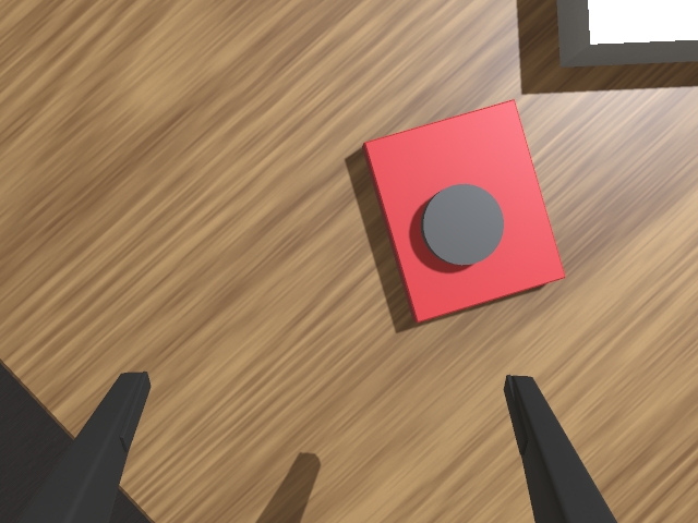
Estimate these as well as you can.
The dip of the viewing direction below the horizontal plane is 87 degrees.
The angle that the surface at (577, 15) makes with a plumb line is 0 degrees.
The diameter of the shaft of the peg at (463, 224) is 0.026 meters.
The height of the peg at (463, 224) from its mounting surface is 0.006 meters.
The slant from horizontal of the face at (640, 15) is 0 degrees.
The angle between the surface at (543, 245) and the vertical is 90 degrees.
